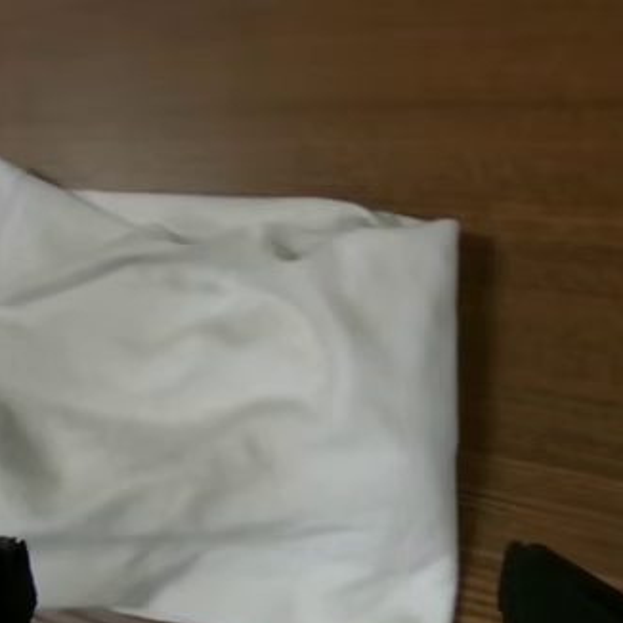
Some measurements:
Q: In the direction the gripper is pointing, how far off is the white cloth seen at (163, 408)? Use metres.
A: 0.141
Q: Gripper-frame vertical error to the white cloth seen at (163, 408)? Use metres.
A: down 0.055
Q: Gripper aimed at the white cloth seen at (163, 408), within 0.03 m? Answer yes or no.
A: no
